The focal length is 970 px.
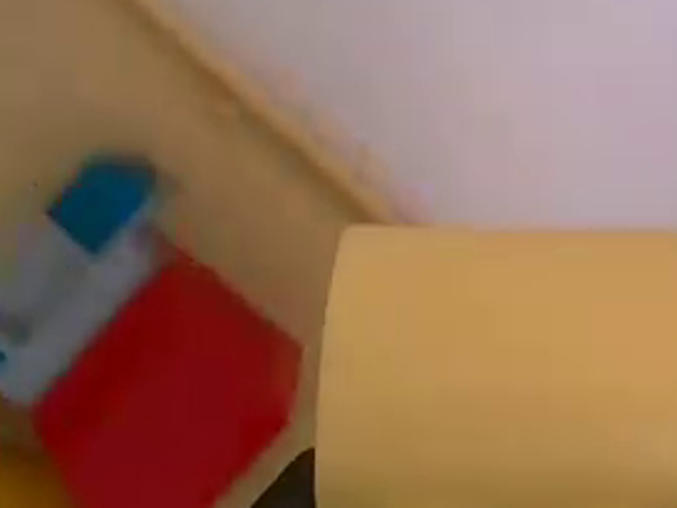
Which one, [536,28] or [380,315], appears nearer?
[380,315]

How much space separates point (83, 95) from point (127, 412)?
2.10 inches

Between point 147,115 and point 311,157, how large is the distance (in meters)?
0.028

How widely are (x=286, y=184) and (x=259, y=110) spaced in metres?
0.014

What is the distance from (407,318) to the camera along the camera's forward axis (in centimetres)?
8.8

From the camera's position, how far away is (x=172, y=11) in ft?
0.544

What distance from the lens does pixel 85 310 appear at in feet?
0.528

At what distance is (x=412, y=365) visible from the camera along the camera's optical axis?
0.278 feet

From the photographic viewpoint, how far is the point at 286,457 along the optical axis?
0.185 m

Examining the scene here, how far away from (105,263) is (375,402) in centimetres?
8.6

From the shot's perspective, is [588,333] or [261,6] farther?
[261,6]

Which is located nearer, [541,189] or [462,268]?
[462,268]

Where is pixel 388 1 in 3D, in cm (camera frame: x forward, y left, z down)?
(16.7, -0.9, -4.4)

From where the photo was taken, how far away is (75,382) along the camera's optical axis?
0.160m

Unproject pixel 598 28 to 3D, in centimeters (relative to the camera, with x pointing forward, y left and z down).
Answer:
(16.7, -4.7, -4.0)

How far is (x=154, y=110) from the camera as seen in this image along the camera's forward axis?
0.170 metres

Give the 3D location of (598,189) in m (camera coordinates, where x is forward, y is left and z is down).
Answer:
(0.175, -0.048, -0.012)

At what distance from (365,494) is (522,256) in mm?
27

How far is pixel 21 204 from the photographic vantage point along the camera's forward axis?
0.174 metres

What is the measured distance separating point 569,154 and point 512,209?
0.048ft

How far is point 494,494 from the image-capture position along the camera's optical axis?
0.082 metres
